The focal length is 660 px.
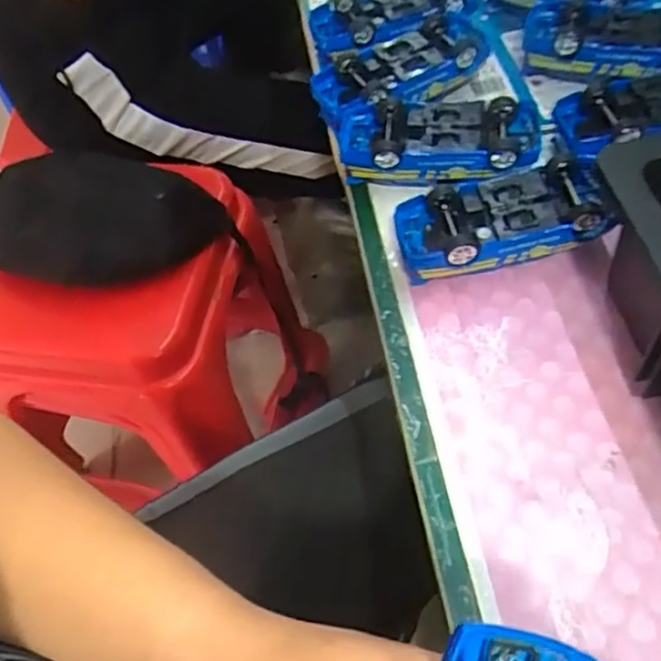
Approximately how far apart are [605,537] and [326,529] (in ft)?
0.599

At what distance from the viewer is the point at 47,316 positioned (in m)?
0.711

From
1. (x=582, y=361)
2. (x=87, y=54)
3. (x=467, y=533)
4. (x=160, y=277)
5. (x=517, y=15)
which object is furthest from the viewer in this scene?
(x=87, y=54)

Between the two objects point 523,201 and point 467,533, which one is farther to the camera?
point 523,201

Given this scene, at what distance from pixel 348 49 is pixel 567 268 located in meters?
0.256

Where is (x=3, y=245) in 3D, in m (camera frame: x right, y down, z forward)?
(-0.367, -0.095, 0.742)

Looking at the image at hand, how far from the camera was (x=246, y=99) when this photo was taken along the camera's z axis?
1249 millimetres

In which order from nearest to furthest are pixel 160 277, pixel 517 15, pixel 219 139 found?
pixel 517 15 → pixel 160 277 → pixel 219 139

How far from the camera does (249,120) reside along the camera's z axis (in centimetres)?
130.2

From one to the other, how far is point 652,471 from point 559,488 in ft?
0.166

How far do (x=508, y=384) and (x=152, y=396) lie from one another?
0.431m

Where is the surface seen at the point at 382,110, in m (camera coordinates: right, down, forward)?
(0.037, -0.154, 0.465)

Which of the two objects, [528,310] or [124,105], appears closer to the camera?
[528,310]

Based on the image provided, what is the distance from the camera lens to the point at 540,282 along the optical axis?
42.1cm

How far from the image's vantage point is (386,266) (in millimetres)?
435

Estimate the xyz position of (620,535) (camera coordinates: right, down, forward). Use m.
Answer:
(0.143, 0.101, 0.327)

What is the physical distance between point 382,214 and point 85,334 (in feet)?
1.220

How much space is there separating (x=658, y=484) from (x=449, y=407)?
0.114 meters

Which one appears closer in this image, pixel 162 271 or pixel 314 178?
pixel 162 271

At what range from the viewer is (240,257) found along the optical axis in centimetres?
81.1

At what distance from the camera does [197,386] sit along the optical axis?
0.733 m

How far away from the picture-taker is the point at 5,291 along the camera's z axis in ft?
2.376

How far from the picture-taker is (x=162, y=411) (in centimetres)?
71.2
